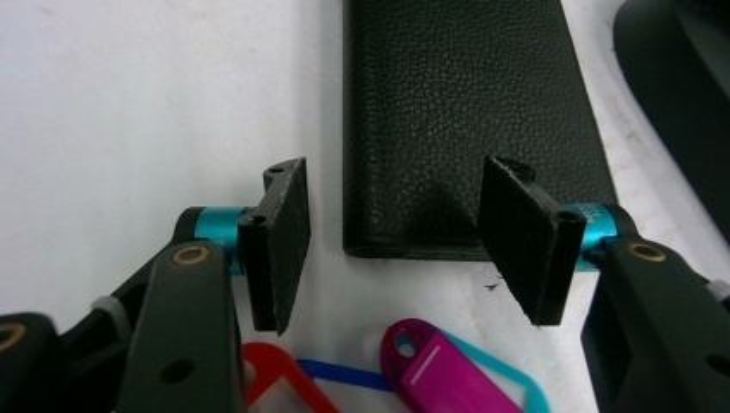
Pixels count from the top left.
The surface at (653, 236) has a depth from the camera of 14.8 cm.
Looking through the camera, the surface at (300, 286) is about 9.9 cm away.
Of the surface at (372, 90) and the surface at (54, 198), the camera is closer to the surface at (54, 198).
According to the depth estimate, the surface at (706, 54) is 15.6 cm from the camera.
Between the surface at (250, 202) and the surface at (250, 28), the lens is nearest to the surface at (250, 202).
